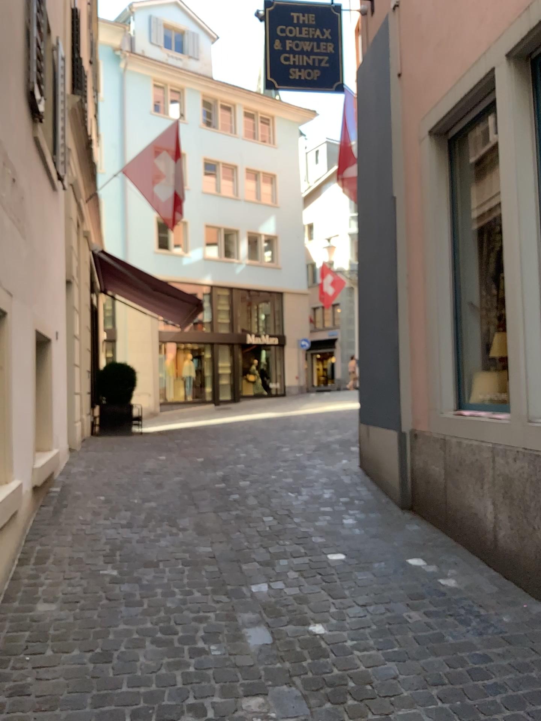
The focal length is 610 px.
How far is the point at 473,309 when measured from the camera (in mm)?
4199

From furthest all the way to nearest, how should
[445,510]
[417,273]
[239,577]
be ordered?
[417,273]
[445,510]
[239,577]

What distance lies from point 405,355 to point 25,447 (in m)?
2.88

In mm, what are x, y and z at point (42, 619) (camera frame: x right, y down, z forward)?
(-1085, 1237, 2883)

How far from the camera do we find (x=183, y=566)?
3580 millimetres

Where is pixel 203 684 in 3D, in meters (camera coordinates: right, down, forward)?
(-0.27, 1.29, 2.41)

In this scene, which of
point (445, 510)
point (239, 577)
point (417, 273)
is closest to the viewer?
point (239, 577)

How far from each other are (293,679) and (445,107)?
3.54m

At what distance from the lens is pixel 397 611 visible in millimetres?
2988

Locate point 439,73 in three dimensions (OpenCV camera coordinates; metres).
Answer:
(1.16, -1.98, 4.22)

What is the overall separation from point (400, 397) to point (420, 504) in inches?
34.0

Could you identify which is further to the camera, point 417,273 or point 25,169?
point 417,273

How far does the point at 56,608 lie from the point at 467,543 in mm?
2424

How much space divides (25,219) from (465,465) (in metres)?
3.37

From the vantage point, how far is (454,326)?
14.1 feet

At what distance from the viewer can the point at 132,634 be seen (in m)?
2.79

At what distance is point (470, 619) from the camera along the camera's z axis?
288 centimetres

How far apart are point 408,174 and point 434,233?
2.29ft

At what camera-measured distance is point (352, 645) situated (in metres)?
2.70

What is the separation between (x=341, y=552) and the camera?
3797 millimetres

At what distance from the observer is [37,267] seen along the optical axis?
4633 mm

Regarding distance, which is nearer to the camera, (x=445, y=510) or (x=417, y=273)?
(x=445, y=510)
